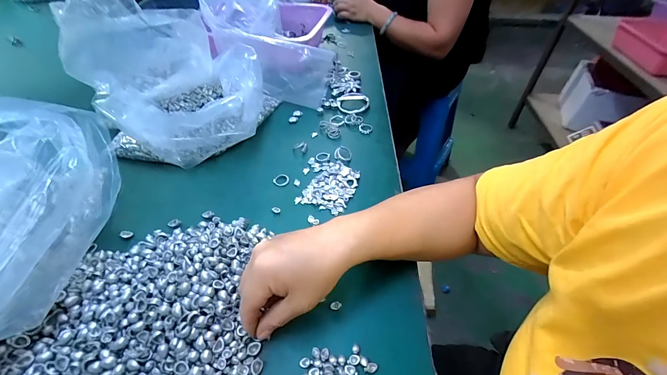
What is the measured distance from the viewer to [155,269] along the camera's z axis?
311 mm

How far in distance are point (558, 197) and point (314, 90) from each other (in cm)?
44.5

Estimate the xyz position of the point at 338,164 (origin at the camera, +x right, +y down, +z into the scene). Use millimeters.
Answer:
(7, -34, 442)

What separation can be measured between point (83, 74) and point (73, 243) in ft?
0.846

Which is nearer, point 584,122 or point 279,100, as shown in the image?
point 279,100

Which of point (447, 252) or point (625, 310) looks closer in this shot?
point (625, 310)

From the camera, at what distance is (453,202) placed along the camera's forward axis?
0.319 meters

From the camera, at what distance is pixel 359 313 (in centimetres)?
29.9

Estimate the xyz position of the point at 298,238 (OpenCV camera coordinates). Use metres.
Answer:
(-0.032, 0.046, 0.272)

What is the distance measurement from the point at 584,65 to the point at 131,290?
5.110ft

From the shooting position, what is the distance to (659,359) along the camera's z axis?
155 millimetres

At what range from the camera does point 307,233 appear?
11.04 inches

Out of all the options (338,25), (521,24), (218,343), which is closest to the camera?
(218,343)

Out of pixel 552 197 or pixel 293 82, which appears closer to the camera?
pixel 552 197

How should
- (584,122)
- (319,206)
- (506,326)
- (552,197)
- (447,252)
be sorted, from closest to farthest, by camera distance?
(552,197) < (447,252) < (319,206) < (506,326) < (584,122)

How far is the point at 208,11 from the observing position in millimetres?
588

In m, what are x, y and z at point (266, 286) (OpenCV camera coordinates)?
(-0.054, 0.079, 0.240)

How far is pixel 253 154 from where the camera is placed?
46.0 centimetres

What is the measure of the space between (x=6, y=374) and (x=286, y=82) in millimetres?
509

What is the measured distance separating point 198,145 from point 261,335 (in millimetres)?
292

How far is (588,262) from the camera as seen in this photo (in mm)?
200

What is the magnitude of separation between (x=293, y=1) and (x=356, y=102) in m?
0.348

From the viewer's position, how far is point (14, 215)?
0.285 metres
